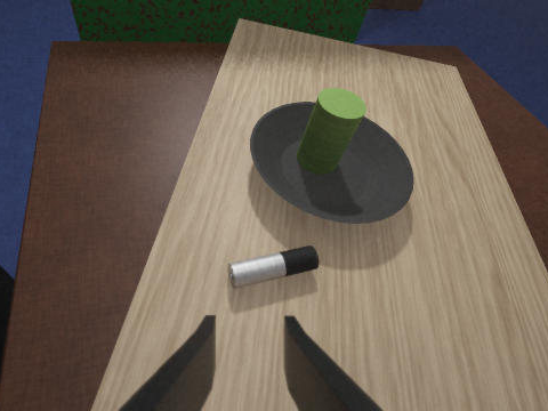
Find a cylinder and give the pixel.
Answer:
(330, 129)

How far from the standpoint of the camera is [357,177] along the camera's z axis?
0.325m

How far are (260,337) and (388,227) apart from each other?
0.152 m

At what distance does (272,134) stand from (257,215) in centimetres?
8.9

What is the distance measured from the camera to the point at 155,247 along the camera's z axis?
9.44 inches

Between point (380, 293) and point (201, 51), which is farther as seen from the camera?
point (201, 51)

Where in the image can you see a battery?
(272, 266)

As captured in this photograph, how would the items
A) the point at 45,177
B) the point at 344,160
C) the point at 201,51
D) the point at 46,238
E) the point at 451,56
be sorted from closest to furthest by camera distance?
1. the point at 46,238
2. the point at 45,177
3. the point at 344,160
4. the point at 201,51
5. the point at 451,56

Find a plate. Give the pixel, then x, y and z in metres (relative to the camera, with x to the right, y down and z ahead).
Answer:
(341, 191), at (0.061, -0.013, 0.310)

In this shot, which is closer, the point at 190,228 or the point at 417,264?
the point at 190,228

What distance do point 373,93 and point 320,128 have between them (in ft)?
0.623

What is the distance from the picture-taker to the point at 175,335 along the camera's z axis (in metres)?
0.207

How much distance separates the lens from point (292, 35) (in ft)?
1.577

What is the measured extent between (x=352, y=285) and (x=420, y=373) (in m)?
0.069

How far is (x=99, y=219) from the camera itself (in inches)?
9.56

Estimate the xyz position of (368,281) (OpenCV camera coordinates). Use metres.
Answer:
(0.072, 0.059, 0.264)

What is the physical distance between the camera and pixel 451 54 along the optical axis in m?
0.544

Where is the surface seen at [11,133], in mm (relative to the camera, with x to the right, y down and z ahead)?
(-1150, -319, 1346)

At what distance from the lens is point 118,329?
0.660 ft

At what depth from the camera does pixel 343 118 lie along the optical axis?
265 mm
